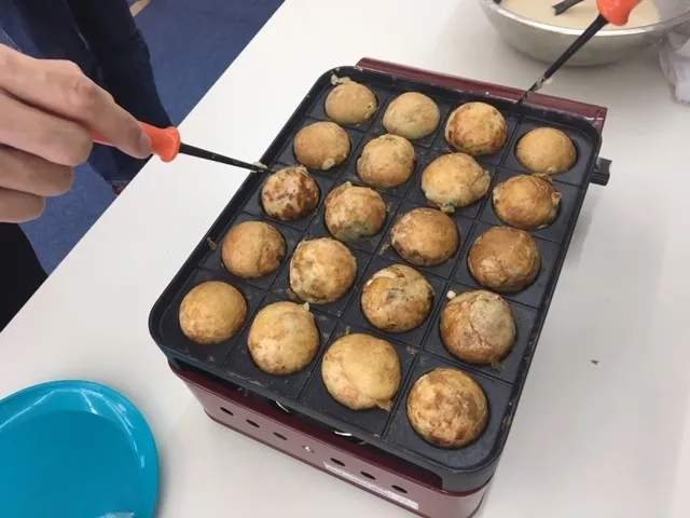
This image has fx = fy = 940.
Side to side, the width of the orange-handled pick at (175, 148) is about 0.017 m.
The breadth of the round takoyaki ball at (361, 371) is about 0.041 m.
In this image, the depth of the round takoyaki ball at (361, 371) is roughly 0.518 m.
